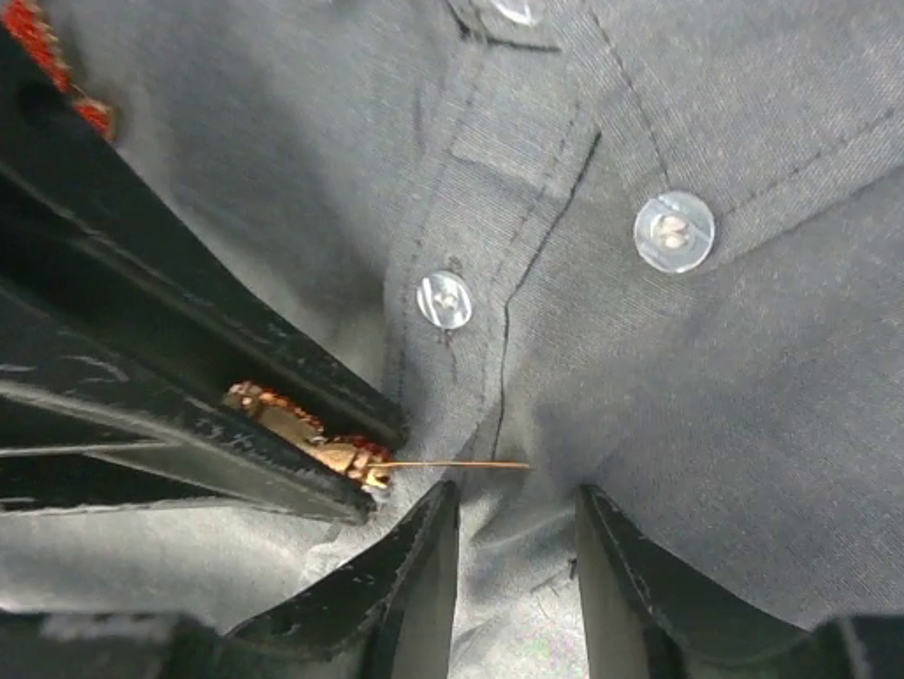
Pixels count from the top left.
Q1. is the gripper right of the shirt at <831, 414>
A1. nope

